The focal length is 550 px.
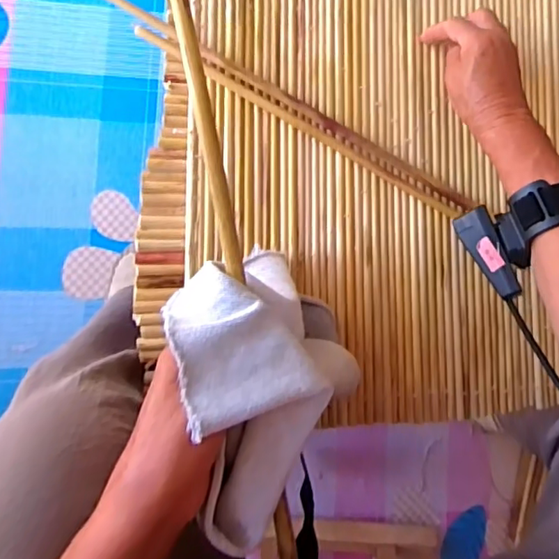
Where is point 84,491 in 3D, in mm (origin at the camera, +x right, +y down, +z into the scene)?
(-96, 102, 341)

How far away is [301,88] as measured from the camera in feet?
1.515

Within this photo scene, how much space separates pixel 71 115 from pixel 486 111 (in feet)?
1.766

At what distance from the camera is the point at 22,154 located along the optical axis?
0.726 metres

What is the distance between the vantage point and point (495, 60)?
0.385m

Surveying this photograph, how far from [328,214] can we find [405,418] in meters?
0.185

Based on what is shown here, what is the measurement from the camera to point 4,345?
2.472 ft

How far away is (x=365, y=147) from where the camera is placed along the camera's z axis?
469 mm

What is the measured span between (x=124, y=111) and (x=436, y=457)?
614mm

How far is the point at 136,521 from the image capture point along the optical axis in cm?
31.1

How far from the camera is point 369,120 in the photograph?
46.8 centimetres

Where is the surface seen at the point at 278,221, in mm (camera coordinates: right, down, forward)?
(4, -55, 477)

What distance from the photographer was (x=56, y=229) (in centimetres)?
73.9

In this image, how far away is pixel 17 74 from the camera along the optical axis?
703 mm

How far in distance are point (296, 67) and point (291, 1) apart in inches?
2.37

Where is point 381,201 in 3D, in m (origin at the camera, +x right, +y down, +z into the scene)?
(0.093, -0.073, 0.478)
